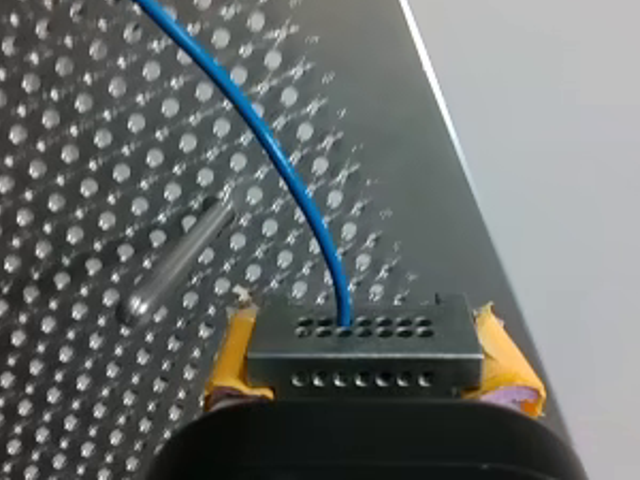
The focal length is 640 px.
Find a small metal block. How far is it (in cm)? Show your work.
Location: (404, 355)
Edge pixels: (250, 349), (478, 346)
Apparent span = sqrt((478 - 250)^2 + (349 - 346)^2) = 228 px
Real span ≈ 3.9 cm
Distance = focal length * real span / apparent span = 640 * 3.9 / 228 = 10.9 cm
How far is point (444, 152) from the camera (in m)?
0.350
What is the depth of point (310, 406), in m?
0.086
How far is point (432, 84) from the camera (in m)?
0.340
